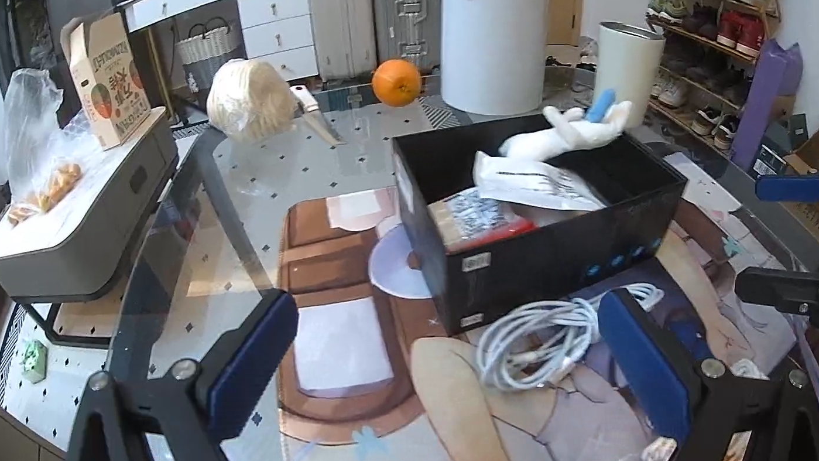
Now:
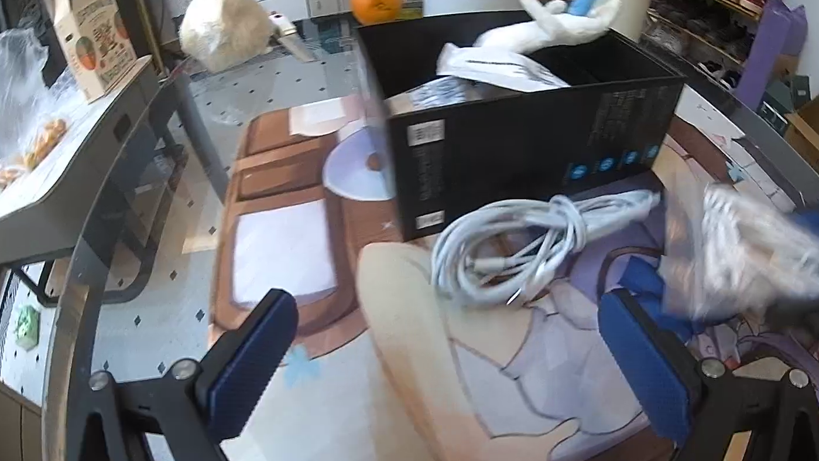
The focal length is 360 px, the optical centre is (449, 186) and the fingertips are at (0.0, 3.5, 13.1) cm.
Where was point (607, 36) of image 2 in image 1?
[620, 139]
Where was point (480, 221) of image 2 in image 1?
[517, 325]
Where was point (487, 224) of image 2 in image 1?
[522, 327]
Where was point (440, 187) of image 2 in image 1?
[482, 295]
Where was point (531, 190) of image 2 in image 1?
[554, 289]
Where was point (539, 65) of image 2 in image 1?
[559, 170]
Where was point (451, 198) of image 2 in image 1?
[488, 300]
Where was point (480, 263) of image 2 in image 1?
[516, 358]
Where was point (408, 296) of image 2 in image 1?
[456, 383]
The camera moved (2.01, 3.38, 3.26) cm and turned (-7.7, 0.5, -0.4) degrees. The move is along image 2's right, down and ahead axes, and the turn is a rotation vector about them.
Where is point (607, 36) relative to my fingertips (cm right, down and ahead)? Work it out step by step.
Same point in image 1: (620, 139)
Lens distortion: too large to triangulate
Depth ≈ 22.3 cm
Right of the camera ≈ 11.3 cm
Down from the camera ≈ -10.7 cm
From the fingertips = (right, down, depth) - fingertips = (11.3, -10.7, 22.3) - (0.0, 3.5, 13.1) = (11.3, -14.2, 9.2) cm
Between the fingers? no
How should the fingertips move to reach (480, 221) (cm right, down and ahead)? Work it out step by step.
Same point in image 1: (517, 325)
Lens distortion: too large to triangulate
Depth ≈ 15.4 cm
Right of the camera = (x - centre x) · depth / focal length = (480 - 449) · 15.4 / 360 = 1.3 cm
Down from the camera = (y - centre y) · depth / focal length = (221 - 186) · 15.4 / 360 = 1.5 cm
From the fingertips = (right, down, depth) - fingertips = (1.3, 1.5, 15.4) - (0.0, 3.5, 13.1) = (1.3, -2.0, 2.3) cm
Between the fingers? no
